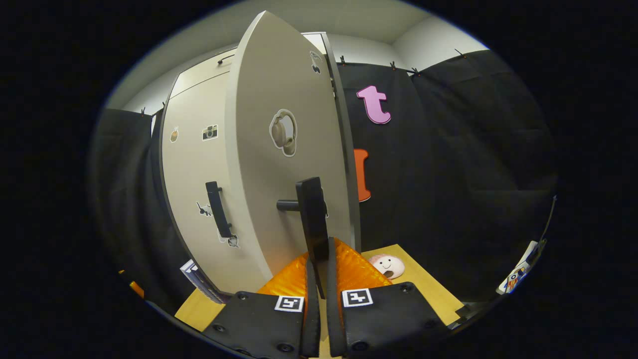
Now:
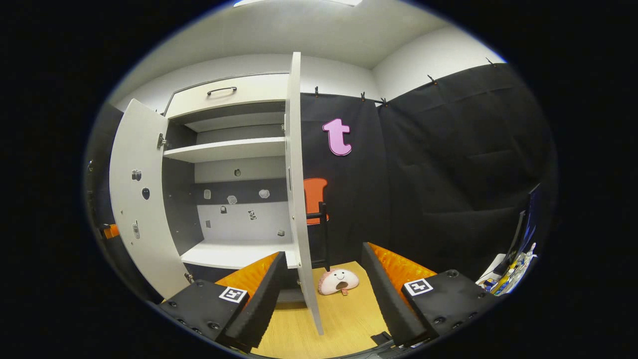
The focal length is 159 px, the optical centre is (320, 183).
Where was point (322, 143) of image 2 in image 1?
[359, 110]
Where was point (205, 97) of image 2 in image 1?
[215, 66]
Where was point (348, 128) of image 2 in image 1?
[384, 96]
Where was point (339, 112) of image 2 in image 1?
[371, 80]
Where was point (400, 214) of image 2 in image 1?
[445, 191]
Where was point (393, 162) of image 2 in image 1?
[435, 133]
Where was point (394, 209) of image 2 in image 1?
[439, 186]
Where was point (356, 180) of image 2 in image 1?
[399, 152]
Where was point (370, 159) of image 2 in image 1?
[411, 129]
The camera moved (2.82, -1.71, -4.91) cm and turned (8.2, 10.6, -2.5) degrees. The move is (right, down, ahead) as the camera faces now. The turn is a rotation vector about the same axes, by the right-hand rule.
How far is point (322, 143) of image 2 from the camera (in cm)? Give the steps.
Same point in image 1: (359, 110)
Lens distortion: too large to triangulate
Depth by eye ~ 41.9 cm
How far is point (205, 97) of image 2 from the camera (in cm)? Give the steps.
Same point in image 1: (215, 66)
Lens distortion: too large to triangulate
Depth by eye ~ 16.5 cm
